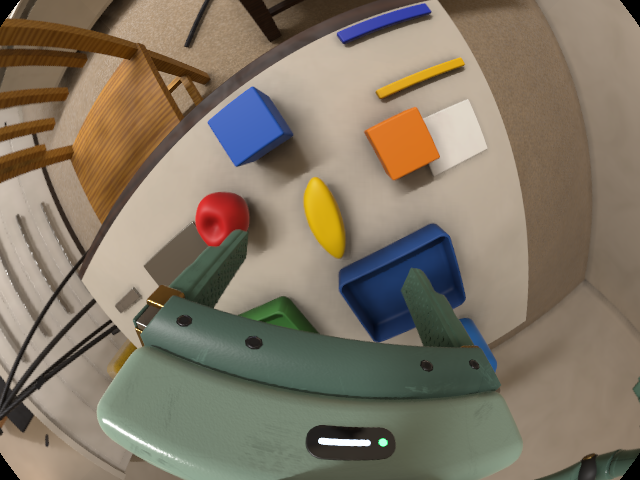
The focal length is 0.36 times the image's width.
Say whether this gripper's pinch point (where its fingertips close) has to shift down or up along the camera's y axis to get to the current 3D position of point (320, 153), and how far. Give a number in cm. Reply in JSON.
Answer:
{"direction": "up", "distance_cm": 10.1}

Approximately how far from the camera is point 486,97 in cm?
17.5

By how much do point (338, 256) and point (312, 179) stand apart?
83 mm

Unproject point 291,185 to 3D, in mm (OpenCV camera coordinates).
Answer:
(-29, -56, 232)

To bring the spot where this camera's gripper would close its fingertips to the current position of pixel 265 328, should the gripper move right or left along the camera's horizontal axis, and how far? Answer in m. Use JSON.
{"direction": "left", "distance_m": 0.021}

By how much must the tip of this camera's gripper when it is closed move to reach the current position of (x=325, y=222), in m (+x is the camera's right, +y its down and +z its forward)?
(-0.001, -0.032, 0.067)

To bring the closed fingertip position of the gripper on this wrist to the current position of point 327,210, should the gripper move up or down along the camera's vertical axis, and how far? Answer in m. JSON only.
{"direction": "up", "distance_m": 0.043}

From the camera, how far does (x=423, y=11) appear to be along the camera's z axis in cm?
13.6

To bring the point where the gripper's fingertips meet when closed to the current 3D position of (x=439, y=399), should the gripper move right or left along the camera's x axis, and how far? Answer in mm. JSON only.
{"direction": "right", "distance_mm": 26}

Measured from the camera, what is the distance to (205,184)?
234 mm

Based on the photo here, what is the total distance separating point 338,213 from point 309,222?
0.096 feet

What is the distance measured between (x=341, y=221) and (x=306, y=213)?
0.035 metres

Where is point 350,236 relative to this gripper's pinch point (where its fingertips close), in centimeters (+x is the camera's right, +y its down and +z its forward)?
(2.7, -1.9, 10.0)

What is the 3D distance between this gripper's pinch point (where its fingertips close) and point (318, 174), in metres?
0.110

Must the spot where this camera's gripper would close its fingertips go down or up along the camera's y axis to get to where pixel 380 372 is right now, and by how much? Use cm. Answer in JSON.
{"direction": "down", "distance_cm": 2.0}

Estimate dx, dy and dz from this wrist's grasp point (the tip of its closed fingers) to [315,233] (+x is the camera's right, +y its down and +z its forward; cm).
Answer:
(-1.1, -2.2, 7.4)

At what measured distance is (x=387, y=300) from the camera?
28.2 cm

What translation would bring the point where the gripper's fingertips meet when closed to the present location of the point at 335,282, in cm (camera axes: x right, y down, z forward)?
(1.3, 3.6, 12.6)

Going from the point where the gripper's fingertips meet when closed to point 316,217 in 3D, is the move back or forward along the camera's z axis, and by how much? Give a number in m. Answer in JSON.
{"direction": "forward", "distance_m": 0.065}

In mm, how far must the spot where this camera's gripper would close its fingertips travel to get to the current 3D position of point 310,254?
113
